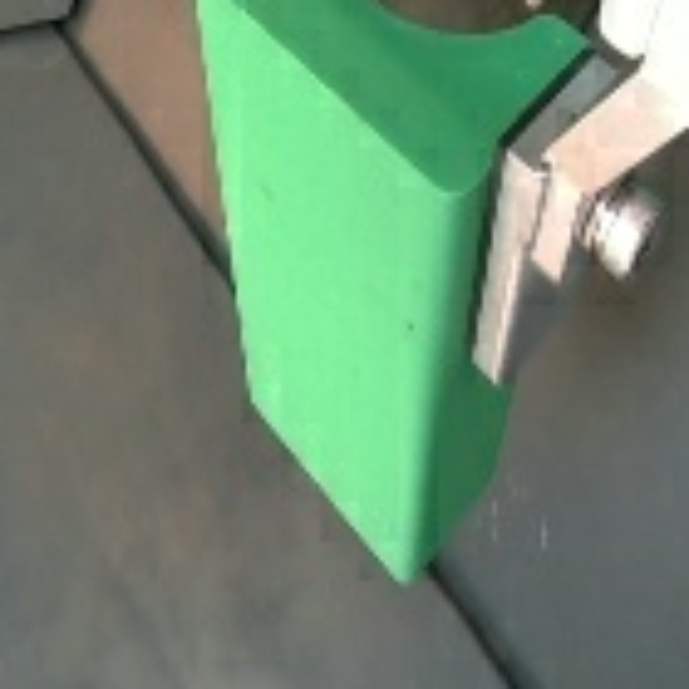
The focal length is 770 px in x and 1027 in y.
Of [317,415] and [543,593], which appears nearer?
[317,415]

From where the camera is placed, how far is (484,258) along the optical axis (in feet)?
0.380

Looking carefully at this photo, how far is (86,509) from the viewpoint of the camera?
1.333 ft

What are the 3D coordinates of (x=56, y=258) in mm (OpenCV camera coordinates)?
(-172, -39, 458)

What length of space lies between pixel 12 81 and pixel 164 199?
134 millimetres

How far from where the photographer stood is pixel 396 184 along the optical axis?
10.9 cm

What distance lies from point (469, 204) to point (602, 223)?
1.7 centimetres

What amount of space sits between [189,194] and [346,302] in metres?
0.351

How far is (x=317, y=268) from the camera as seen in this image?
5.46 inches

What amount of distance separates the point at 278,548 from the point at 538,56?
1.003 feet

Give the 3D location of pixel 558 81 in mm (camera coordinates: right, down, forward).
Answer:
(32, -29, 114)

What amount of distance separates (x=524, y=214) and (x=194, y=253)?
1.208 ft

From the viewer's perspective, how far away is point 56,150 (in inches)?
19.12

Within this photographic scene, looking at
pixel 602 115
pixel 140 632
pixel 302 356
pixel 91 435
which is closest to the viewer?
pixel 602 115

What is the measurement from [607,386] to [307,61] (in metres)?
0.256

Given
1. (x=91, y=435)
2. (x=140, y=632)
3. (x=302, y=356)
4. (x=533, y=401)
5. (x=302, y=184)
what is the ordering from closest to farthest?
(x=302, y=184) → (x=302, y=356) → (x=533, y=401) → (x=140, y=632) → (x=91, y=435)

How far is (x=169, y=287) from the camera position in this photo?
0.447m

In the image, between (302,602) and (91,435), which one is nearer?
(302,602)

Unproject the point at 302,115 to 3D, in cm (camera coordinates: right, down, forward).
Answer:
(-0.7, -2.7, 12.0)

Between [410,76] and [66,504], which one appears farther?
[66,504]

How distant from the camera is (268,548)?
39.4 centimetres

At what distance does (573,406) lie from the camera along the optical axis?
346mm

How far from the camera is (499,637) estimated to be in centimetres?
37.8
